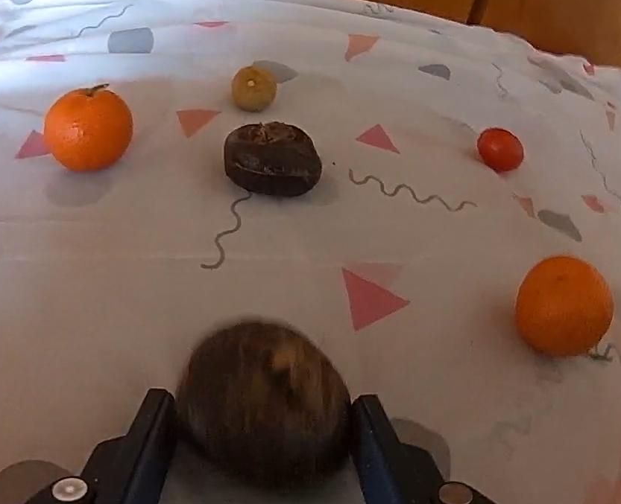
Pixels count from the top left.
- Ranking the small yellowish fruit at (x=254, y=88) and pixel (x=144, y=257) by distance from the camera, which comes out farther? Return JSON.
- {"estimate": "small yellowish fruit at (x=254, y=88)"}
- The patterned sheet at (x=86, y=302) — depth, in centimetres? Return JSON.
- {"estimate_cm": 13.5}
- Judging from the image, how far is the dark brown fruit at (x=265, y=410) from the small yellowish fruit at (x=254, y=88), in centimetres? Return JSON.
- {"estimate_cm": 19.2}
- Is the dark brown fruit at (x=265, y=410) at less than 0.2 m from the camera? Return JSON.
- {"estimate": true}
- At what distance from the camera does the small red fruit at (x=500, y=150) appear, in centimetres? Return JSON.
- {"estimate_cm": 26.1}
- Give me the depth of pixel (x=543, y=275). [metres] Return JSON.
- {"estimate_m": 0.162}
